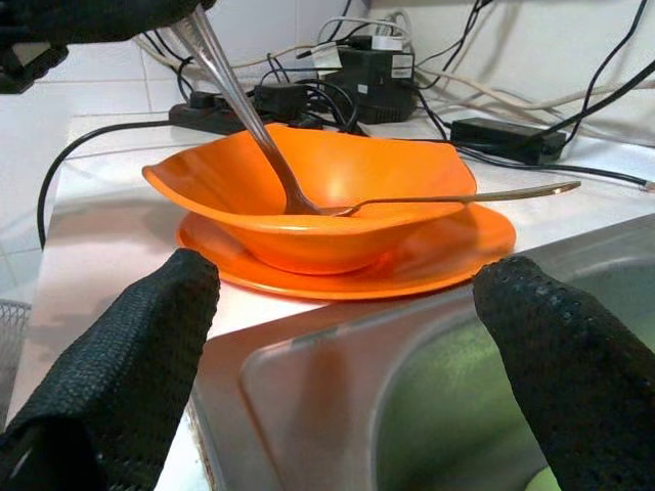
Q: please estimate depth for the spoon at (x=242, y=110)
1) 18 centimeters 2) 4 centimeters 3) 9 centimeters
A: 1
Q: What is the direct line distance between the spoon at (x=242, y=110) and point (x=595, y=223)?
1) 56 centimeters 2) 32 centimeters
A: 2
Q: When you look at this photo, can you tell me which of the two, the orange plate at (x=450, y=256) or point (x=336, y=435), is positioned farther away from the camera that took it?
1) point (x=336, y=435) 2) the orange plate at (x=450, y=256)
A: 2
